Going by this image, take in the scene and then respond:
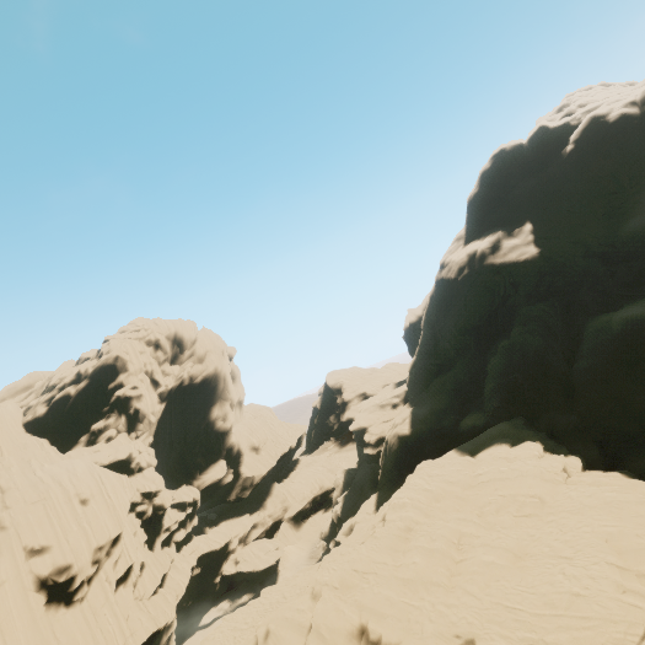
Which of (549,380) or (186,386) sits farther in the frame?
(186,386)

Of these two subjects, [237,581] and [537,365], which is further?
[237,581]

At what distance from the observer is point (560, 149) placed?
159ft

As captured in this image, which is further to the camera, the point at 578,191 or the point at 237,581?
the point at 237,581

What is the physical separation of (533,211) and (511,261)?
332 inches

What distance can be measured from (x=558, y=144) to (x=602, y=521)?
45066mm

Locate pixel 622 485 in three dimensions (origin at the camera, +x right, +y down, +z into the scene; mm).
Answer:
(19411, 10580, 25539)

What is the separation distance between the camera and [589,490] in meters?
24.6

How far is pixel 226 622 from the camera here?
36.1 m

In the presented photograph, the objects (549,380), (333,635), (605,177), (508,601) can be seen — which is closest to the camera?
(508,601)

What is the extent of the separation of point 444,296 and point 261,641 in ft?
129

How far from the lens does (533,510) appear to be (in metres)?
25.9

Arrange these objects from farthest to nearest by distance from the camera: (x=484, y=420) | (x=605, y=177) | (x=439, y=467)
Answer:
(x=605, y=177) > (x=484, y=420) > (x=439, y=467)

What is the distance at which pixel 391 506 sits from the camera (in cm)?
3177

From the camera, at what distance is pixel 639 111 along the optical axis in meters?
41.8

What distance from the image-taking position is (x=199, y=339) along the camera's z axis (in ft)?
238

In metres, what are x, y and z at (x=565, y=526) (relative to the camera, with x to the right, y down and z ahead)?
(14.40, 12.07, 23.39)

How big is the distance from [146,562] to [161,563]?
2.34m

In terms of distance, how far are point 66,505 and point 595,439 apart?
50.5m

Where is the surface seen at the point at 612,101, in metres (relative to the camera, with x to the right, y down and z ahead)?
(33.95, -25.92, 45.55)

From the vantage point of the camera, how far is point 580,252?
40.5 metres

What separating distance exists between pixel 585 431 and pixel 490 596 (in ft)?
62.9

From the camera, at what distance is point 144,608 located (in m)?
42.8
